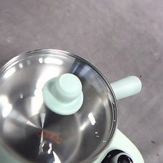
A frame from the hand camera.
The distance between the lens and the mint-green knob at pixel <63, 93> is 0.257 m.
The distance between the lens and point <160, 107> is 0.540 m.
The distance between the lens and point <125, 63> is 0.576 m.
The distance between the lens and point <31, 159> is 0.245 m.
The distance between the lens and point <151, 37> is 0.666 m.
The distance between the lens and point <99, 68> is 0.540 m.
